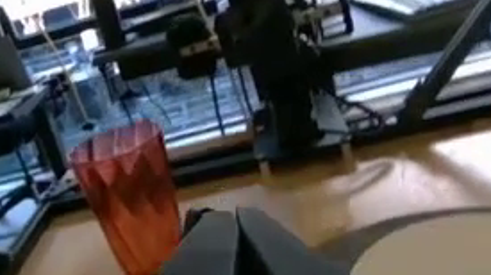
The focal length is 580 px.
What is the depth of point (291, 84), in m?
0.74
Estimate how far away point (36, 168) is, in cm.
322.3
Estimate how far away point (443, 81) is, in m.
0.70
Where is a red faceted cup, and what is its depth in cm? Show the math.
Pixel: (120, 166)
Endpoints: (98, 220), (174, 185)
Size in pixels = √((174 − 98)² + (220 − 185)²) = 84 px
Actual size ≈ 7.7 cm
Distance from the camera = focal length × actual size ÷ size in pixels = 580 × 7.7 ÷ 84 = 53.2 cm
